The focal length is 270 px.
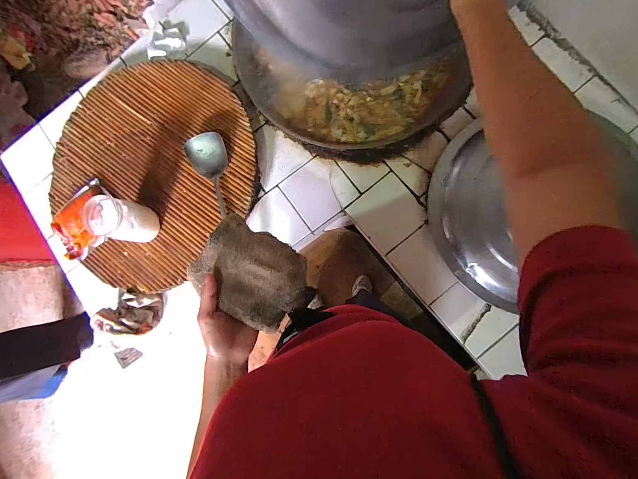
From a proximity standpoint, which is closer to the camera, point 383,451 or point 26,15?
point 383,451

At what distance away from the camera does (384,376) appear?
0.910ft

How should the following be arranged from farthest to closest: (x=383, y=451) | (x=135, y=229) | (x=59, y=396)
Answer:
(x=59, y=396)
(x=135, y=229)
(x=383, y=451)

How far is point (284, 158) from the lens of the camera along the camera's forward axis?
68.7cm

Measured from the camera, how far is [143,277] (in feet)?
2.102

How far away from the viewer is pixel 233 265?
1.238 ft

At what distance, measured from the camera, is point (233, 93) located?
26.17 inches

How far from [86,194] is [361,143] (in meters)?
0.689

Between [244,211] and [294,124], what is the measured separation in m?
0.280

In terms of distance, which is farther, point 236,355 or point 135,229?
point 135,229

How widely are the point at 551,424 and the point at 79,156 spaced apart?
969 millimetres

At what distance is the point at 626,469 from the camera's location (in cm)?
12.3

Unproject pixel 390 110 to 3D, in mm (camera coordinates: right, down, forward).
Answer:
(189, -339, 709)

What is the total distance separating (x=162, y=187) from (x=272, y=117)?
324 mm

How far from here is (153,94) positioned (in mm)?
691

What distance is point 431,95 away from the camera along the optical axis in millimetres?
699

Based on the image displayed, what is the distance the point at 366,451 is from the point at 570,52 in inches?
36.78

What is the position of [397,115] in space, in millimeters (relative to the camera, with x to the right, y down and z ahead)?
(206, -326, 709)

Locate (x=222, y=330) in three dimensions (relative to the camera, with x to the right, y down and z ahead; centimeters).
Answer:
(-13.1, 12.3, 36.7)

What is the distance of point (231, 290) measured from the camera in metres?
0.377

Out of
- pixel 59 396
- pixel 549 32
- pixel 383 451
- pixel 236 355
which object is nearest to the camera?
pixel 383 451

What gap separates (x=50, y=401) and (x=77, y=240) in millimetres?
1630

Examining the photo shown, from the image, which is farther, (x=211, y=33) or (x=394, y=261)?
(x=211, y=33)
